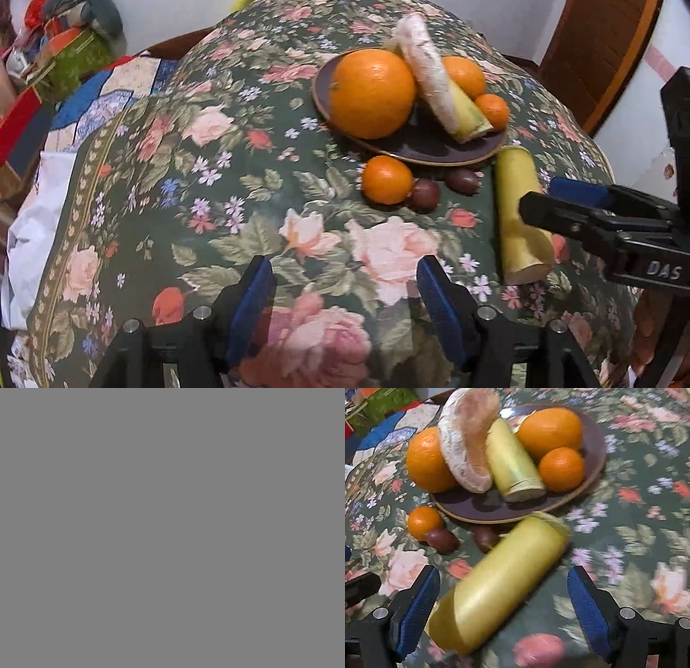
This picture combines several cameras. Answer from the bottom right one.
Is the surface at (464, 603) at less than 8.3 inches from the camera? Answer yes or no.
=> Yes
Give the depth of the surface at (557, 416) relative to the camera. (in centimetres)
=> Approx. 17.2 centimetres
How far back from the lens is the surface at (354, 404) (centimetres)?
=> Approx. 104.8 centimetres
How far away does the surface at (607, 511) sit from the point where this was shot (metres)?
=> Approx. 0.159 metres
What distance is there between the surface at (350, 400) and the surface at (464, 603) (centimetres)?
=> Approx. 184.6 centimetres
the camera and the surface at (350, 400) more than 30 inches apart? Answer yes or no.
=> Yes
